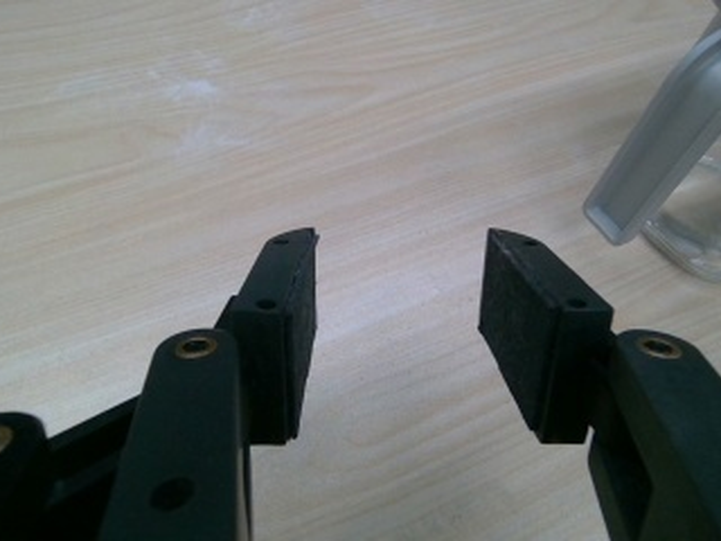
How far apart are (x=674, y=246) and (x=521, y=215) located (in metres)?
0.062

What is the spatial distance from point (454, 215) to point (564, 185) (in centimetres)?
5.9

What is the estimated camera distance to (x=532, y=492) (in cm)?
14.7

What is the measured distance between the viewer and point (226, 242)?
198 millimetres

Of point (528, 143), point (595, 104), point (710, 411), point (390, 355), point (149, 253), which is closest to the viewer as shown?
point (710, 411)

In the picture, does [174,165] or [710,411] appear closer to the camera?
[710,411]

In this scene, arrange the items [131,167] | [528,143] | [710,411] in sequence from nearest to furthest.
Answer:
[710,411] → [131,167] → [528,143]

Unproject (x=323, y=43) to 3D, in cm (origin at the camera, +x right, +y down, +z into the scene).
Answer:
(-2.2, -13.4, 28.9)

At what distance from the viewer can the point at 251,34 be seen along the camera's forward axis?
290 millimetres

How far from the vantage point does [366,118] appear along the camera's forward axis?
24.9 centimetres

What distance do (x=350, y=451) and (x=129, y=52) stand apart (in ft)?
0.821

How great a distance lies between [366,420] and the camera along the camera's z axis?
0.519ft

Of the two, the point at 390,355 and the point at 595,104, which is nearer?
the point at 390,355

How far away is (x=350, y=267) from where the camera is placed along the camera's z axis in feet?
0.637

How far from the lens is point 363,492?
14.5 cm

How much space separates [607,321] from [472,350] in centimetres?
9.9

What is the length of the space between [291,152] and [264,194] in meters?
0.030

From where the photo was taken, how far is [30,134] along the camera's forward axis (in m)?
0.231

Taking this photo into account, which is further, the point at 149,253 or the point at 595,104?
the point at 595,104

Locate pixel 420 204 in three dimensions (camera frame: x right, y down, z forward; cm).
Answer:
(2.7, -2.9, 21.6)

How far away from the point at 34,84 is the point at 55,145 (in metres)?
0.054

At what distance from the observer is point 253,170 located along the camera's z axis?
0.732 feet

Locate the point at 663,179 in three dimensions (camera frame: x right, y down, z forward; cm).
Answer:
(9.8, -3.0, 15.6)
